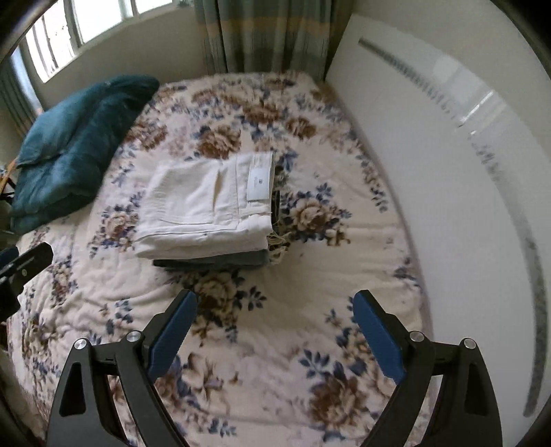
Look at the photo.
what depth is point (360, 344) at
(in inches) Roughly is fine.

About 18 inches.

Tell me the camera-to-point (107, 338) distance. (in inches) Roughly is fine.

About 17 inches.

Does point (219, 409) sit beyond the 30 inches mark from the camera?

No.

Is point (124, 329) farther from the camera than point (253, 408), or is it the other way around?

Point (124, 329).

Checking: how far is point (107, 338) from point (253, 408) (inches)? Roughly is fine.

About 18 inches.

